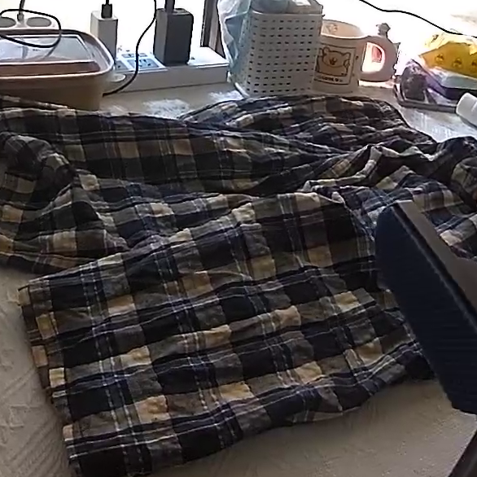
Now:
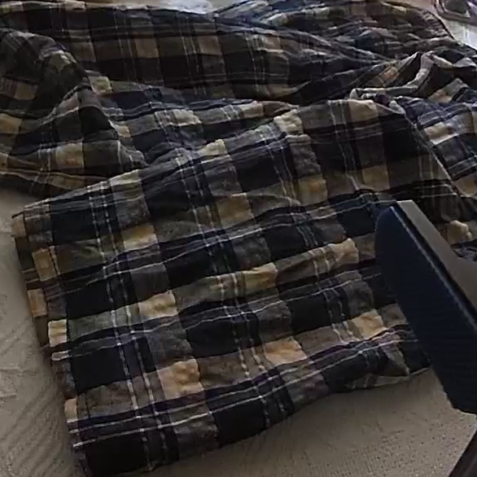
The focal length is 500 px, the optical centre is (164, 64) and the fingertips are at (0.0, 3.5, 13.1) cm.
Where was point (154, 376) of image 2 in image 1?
[132, 407]
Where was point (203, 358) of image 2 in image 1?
[171, 395]
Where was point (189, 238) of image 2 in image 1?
[160, 306]
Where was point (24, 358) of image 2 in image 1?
[30, 398]
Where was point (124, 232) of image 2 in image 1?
[109, 301]
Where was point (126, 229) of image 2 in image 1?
[111, 299]
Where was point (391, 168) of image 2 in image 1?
[333, 248]
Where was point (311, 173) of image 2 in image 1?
[261, 254]
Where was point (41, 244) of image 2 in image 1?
[42, 311]
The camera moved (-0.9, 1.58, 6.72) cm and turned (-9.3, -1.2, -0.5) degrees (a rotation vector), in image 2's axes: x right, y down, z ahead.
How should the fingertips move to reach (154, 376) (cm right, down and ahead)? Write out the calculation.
Match in image 1: (132, 407)
Lens distortion: too large to triangulate
Depth by eye ≈ 16.5 cm
Right of the camera ≈ -0.4 cm
Down from the camera ≈ 12.0 cm
Offset = (right, down, depth) − fingertips = (-0.4, 12.0, 16.5) − (0.0, 3.5, 13.1) = (-0.4, 8.5, 3.4) cm
Between the fingers? no
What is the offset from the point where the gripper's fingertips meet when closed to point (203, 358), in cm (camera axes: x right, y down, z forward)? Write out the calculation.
Match in image 1: (171, 395)
Lens distortion: too large to triangulate
Depth by eye ≈ 17.5 cm
Right of the camera ≈ 1.6 cm
Down from the camera ≈ 11.8 cm
Offset = (right, down, depth) − fingertips = (1.6, 11.8, 17.5) − (0.0, 3.5, 13.1) = (1.6, 8.3, 4.4) cm
Between the fingers? no
